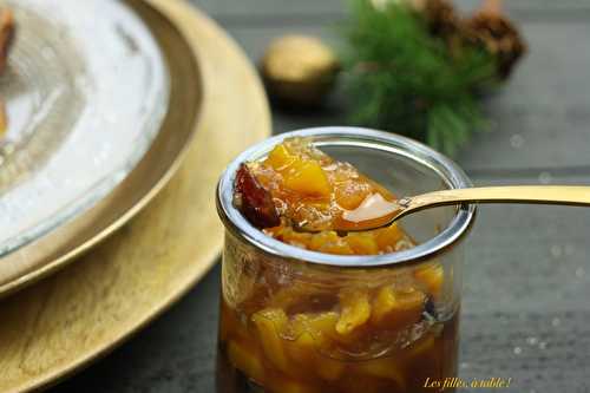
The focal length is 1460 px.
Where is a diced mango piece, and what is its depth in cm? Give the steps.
Pixel: (271, 335)
Endpoints: (266, 309), (280, 368)
Apparent span = √((280 − 266)² + (368 − 309)²) = 61 px
Actual span ≈ 1.7 cm
Depth = focal length × actual span ÷ apparent span = 1460 × 1.7 ÷ 61 = 40.7 cm
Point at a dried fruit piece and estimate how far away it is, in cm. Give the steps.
Pixel: (254, 200)
Endpoints: (237, 171), (269, 226)
Apparent span = √((269 − 237)² + (226 − 171)²) = 64 px
Actual span ≈ 1.8 cm
Depth = focal length × actual span ÷ apparent span = 1460 × 1.8 ÷ 64 = 41.1 cm
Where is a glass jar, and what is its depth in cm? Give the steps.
Pixel: (345, 293)
Endpoints: (220, 392), (465, 177)
Apparent span = √((465 − 220)² + (392 − 177)²) = 326 px
Actual span ≈ 9.4 cm
Depth = focal length × actual span ÷ apparent span = 1460 × 9.4 ÷ 326 = 42.1 cm
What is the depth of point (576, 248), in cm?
58.5
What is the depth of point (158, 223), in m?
0.54
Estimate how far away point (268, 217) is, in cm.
41.9
